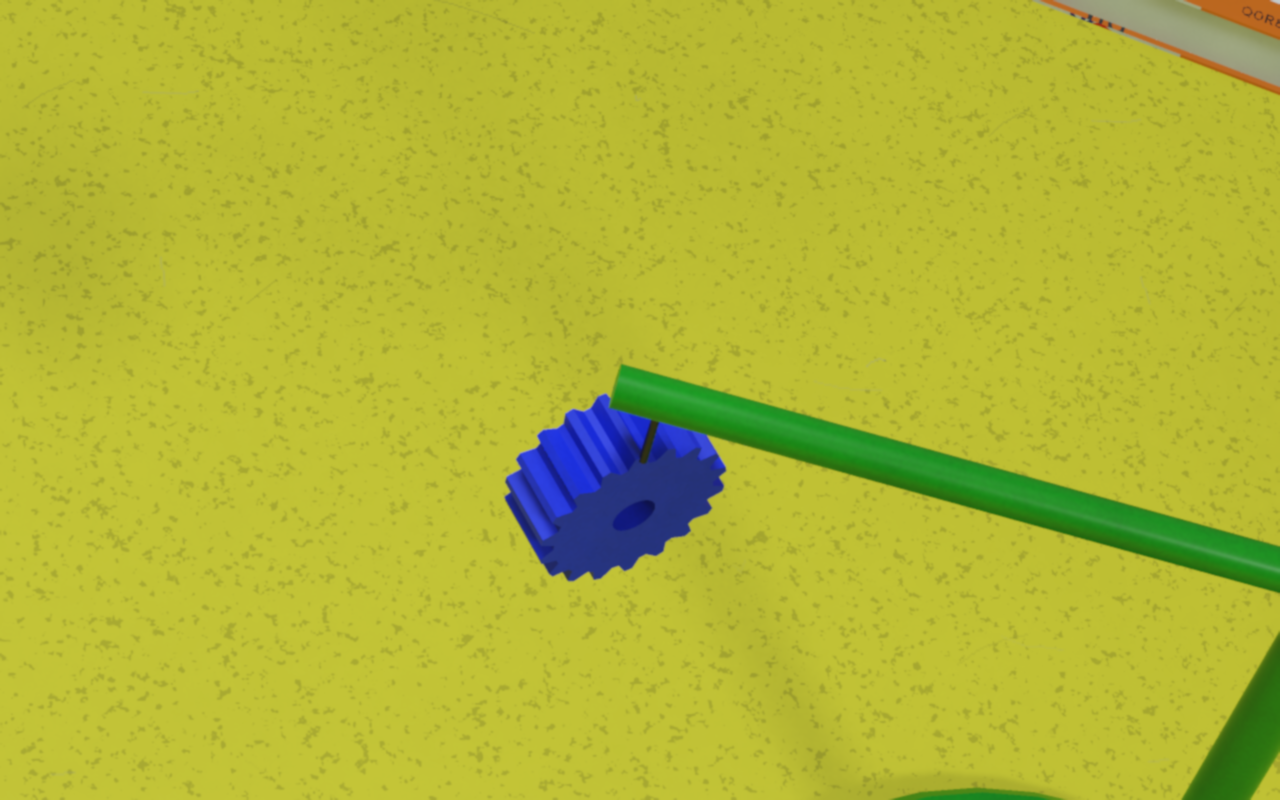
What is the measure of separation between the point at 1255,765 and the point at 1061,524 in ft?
0.233

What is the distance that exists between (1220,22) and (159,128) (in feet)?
0.925

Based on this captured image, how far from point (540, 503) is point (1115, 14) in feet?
1.289

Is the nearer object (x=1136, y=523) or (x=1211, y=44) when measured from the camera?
(x=1136, y=523)

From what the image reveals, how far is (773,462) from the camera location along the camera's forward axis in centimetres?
84.2

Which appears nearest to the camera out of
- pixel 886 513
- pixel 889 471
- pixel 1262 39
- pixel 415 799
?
pixel 889 471

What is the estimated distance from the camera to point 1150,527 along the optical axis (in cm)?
58.5

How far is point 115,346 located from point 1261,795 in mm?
283

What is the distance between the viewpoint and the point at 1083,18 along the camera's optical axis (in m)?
0.952

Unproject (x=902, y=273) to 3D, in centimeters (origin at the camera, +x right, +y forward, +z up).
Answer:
(6.5, 88.5, 3.2)

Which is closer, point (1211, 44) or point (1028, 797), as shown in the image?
point (1028, 797)

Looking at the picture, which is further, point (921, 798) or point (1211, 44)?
point (1211, 44)

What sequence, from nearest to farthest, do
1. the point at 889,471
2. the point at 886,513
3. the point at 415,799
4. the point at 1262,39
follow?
the point at 889,471
the point at 415,799
the point at 886,513
the point at 1262,39

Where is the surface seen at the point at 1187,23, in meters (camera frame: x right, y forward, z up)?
(0.145, 0.944, 0.100)

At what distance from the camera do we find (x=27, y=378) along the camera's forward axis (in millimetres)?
816

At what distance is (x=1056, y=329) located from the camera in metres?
0.884

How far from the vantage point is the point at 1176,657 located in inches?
32.61

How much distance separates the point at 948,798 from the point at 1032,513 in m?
0.204

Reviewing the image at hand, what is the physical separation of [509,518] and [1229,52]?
0.842ft

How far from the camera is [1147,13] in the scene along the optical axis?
946mm

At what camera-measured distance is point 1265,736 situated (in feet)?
2.026

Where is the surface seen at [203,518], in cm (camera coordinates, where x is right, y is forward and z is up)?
(-9.8, 80.2, -2.7)

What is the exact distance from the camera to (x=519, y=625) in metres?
0.800
